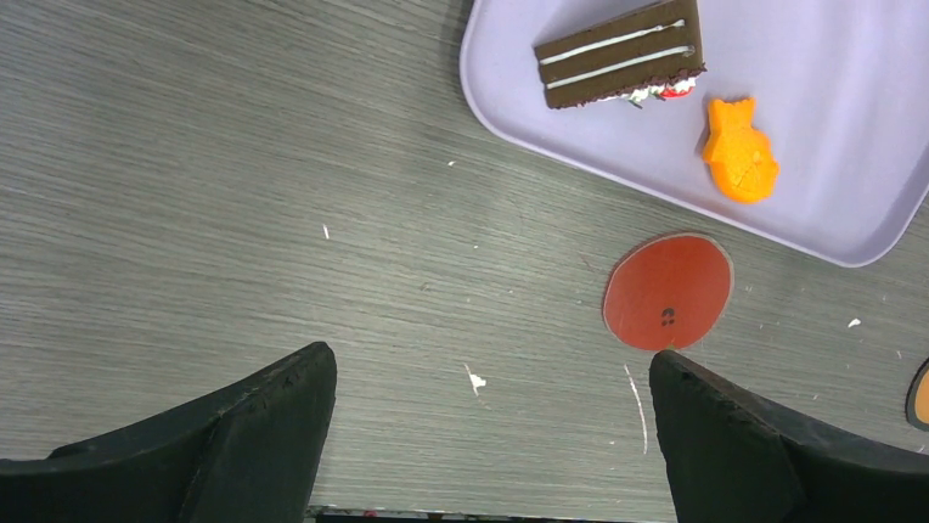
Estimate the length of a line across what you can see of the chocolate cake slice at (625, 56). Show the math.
Physical span ≈ 7.1 cm
Endpoints: (541, 74), (699, 42)
Span in the image = sqrt((699 - 541)^2 + (74 - 42)^2) = 161 px
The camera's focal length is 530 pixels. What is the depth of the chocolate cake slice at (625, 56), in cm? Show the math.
Distance = focal length * physical span / span in the image = 530 * 7.1 / 161 = 23.4 cm
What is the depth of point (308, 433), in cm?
12.7
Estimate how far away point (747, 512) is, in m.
0.090
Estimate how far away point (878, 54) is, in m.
0.294
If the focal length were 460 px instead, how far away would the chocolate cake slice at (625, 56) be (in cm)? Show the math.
Distance = focal length * physical span / span in the image = 460 * 7.1 / 161 = 20.3 cm
